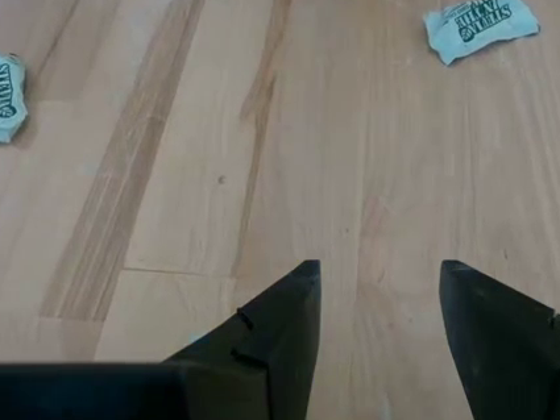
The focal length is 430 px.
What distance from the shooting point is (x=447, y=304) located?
96 millimetres

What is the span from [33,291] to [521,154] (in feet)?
0.676

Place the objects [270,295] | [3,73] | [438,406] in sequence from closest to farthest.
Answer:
1. [270,295]
2. [438,406]
3. [3,73]

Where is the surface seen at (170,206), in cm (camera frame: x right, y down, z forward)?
(-4.5, -0.2, 18.6)

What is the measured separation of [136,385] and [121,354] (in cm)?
13.9

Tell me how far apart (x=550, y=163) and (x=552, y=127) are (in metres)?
0.020

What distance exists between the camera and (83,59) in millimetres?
230

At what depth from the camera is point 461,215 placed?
0.542ft

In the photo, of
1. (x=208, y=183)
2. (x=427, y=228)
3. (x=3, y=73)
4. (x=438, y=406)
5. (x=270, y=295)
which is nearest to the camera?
(x=270, y=295)

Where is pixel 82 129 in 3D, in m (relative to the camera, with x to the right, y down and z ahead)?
(-0.090, -0.037, 0.210)

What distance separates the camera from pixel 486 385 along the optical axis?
76 millimetres

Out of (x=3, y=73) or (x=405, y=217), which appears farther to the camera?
(x=3, y=73)

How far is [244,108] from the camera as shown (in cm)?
20.3

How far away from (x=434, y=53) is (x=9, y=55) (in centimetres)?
21.1

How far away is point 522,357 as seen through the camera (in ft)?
0.205

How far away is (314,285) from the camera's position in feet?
0.295

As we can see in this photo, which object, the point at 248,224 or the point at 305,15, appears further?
the point at 305,15

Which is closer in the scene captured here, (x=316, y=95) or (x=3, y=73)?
(x=316, y=95)

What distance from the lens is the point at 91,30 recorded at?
0.238m

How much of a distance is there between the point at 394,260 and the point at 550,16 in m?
0.159

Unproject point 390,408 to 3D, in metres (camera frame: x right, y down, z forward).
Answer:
(0.037, 0.067, 0.140)

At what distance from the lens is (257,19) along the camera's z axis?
0.227 meters

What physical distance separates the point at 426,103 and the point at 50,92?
18.1 cm
